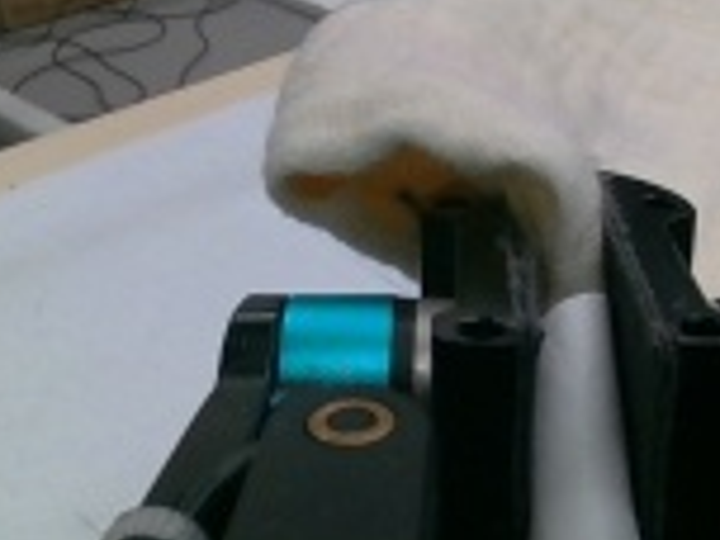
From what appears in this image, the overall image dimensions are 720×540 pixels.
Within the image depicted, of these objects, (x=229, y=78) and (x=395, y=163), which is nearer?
(x=395, y=163)

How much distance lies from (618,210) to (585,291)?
10 mm

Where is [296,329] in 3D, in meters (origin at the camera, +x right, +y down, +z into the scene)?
(-0.005, 0.005, 0.087)

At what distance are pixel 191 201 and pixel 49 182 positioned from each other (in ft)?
0.225

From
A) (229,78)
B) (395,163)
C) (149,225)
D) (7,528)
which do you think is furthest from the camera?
(229,78)

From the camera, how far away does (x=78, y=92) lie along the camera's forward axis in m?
2.152

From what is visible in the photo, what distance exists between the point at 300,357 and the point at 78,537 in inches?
9.51

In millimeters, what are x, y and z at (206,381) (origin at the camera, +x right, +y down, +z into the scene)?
(-52, 38, 360)

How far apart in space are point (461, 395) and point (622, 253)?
2.8cm

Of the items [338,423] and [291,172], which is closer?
[338,423]

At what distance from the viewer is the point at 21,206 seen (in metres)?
0.462

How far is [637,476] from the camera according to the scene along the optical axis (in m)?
0.089

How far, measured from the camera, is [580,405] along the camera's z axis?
0.093 meters

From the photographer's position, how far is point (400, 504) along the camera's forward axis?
0.066 meters

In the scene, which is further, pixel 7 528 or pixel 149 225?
pixel 149 225

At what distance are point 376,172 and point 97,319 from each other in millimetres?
275

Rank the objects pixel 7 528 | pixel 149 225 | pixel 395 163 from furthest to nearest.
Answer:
1. pixel 149 225
2. pixel 7 528
3. pixel 395 163

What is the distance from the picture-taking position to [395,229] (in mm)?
147

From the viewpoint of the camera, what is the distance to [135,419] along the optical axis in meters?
0.345

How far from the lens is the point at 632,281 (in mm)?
92

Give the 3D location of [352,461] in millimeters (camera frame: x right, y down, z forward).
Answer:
(0, 13, 70)

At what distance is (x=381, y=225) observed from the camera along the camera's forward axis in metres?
0.148
